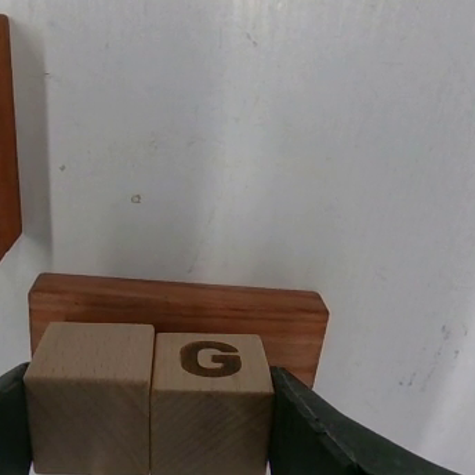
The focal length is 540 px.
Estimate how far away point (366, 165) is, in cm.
15.4
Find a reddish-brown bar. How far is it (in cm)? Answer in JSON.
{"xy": [178, 312], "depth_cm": 16.1}
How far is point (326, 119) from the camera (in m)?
0.15
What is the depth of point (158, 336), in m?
0.15
